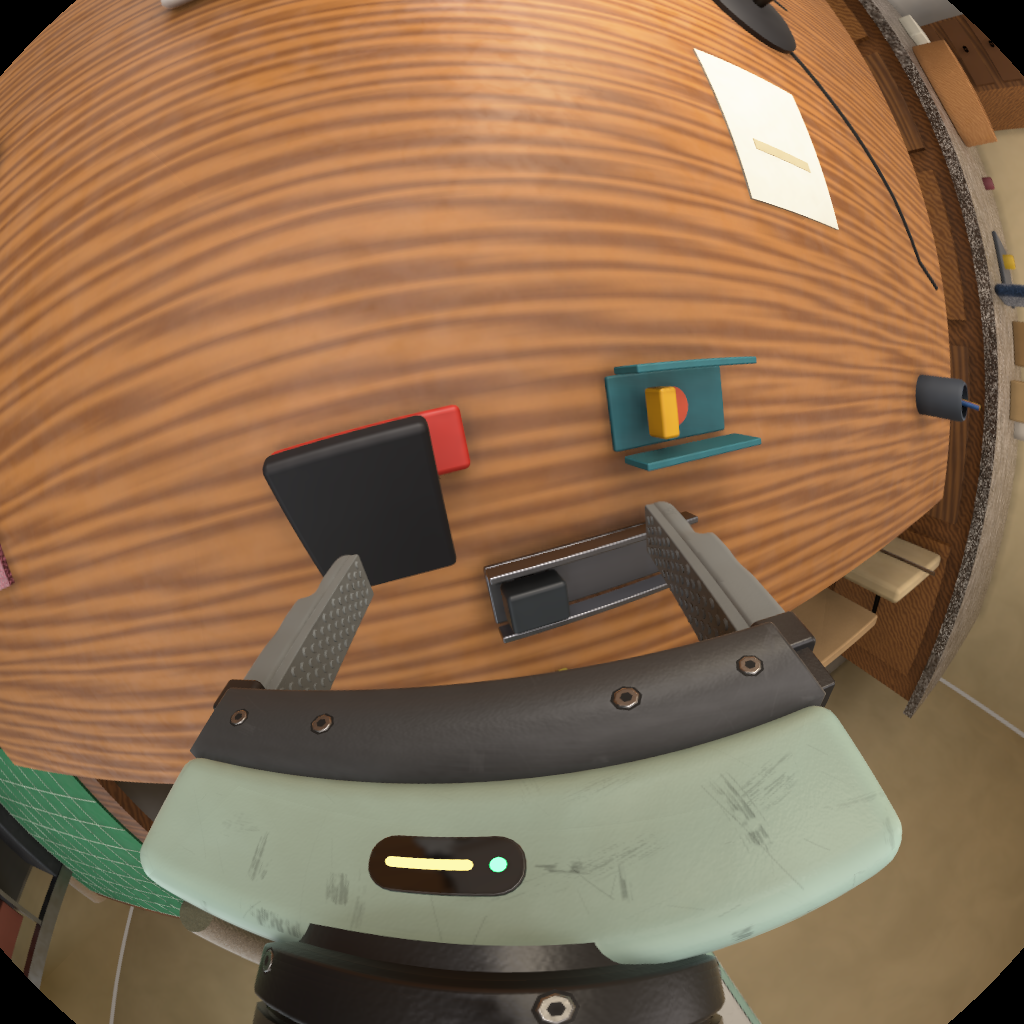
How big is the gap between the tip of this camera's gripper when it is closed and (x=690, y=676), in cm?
10.3

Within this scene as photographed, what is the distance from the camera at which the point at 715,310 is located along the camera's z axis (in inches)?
15.87

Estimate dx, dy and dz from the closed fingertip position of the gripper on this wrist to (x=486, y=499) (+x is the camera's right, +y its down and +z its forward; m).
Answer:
(-0.021, -0.028, 0.245)

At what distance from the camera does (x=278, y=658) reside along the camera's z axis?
0.095m

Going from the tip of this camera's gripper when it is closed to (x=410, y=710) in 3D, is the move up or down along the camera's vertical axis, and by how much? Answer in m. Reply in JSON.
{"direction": "down", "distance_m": 0.017}

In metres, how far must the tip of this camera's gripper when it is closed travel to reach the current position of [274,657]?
0.088

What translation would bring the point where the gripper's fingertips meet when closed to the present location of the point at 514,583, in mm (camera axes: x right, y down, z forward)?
(7, 54, 237)

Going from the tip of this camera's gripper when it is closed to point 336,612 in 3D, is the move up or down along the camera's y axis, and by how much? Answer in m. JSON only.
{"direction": "down", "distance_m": 0.018}

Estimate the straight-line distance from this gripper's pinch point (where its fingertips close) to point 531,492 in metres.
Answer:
0.258

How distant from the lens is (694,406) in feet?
1.378

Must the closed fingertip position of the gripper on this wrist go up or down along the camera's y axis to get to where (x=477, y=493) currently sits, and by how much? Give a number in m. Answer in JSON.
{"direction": "up", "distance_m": 0.034}

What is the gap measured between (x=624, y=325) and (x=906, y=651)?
6.946 ft

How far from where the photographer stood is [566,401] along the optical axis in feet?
1.278

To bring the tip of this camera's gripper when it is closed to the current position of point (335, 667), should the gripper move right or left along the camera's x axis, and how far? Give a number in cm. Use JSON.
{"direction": "left", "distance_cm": 5.3}

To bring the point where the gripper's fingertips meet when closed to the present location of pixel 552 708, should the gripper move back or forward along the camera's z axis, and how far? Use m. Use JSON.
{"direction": "back", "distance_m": 0.096}

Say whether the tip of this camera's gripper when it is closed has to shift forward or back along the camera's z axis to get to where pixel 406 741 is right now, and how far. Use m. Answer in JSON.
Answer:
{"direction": "back", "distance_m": 0.098}

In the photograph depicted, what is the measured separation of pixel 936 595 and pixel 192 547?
2297mm

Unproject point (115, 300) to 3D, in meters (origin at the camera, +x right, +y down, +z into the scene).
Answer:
(-0.409, -0.218, 0.231)

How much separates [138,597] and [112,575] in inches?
1.74

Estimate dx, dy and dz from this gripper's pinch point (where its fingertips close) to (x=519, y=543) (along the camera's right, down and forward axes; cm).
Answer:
(1.2, 1.7, 26.7)
